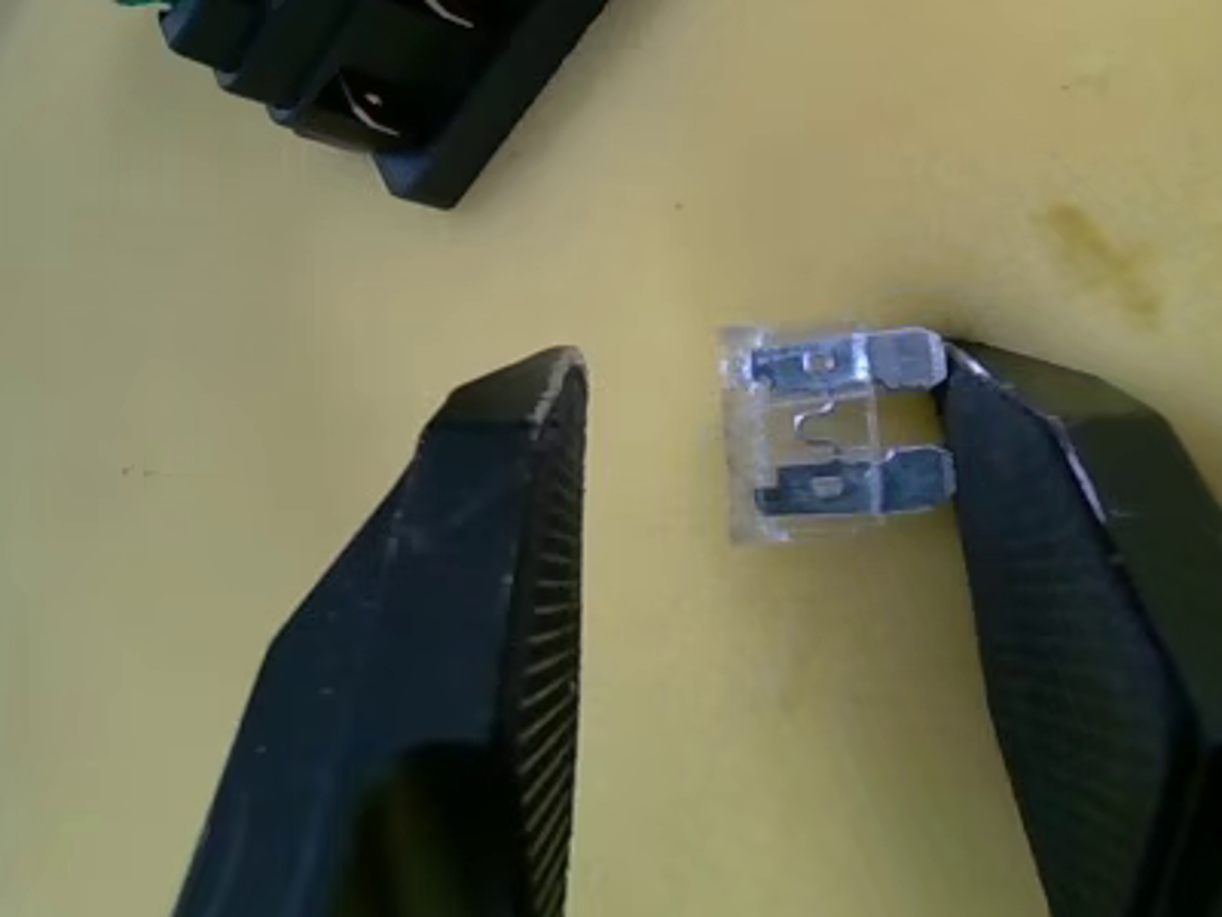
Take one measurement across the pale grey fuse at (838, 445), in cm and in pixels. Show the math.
Actual size: about 1.5 cm
Edges: (831, 331), (844, 520)
Apparent size = sqrt((844 - 831)^2 + (520 - 331)^2) = 189 px
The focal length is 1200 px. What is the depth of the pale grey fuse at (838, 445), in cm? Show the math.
Distance = focal length * actual size / apparent size = 1200 * 1.5 / 189 = 9.5 cm
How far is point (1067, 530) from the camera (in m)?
0.074
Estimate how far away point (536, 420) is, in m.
0.081
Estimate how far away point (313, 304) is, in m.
0.158
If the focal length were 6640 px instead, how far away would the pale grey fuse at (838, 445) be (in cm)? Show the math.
Distance = focal length * actual size / apparent size = 6640 * 1.5 / 189 = 52.7 cm
